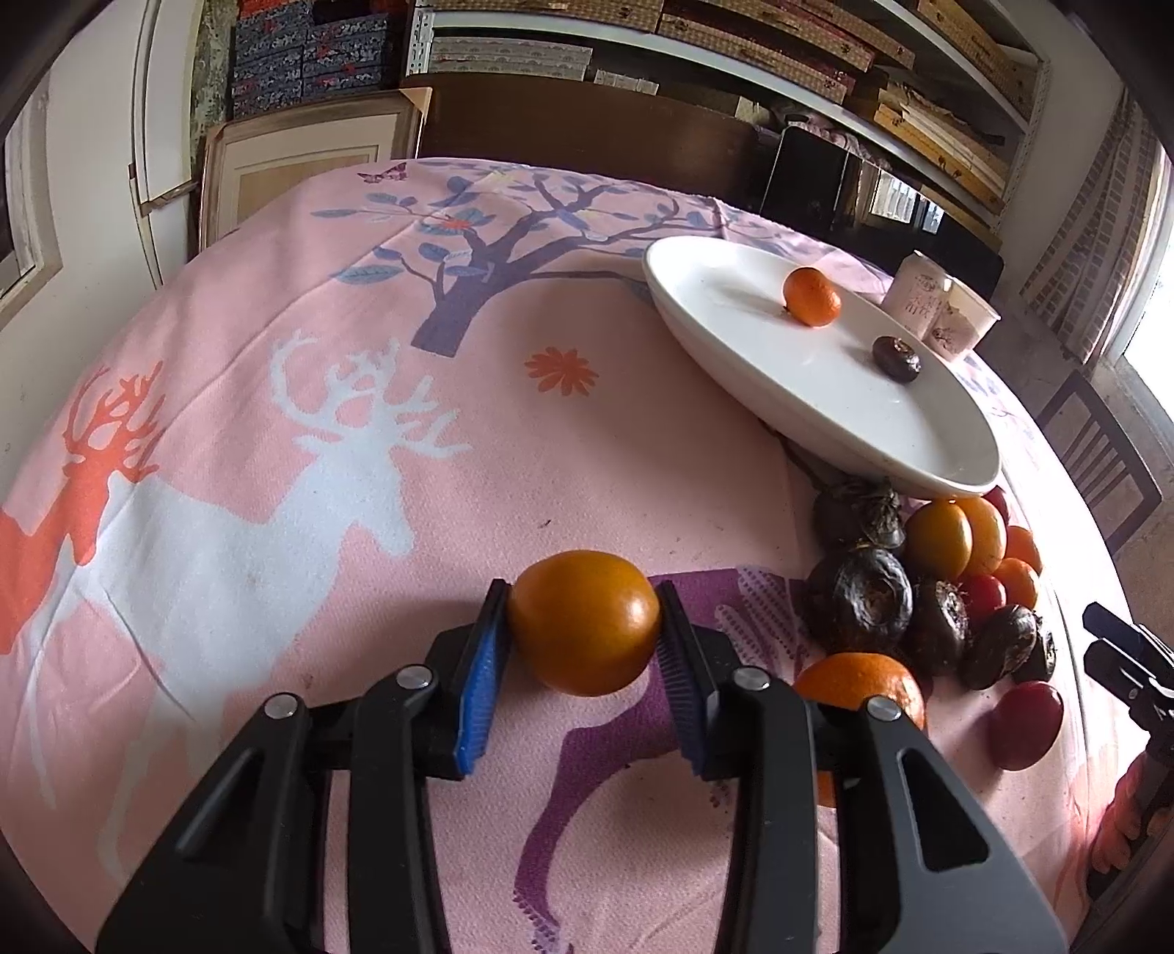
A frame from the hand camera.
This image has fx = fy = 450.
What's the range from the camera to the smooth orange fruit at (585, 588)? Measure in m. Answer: ~0.098 m
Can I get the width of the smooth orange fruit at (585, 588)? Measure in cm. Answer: ~3.5 cm
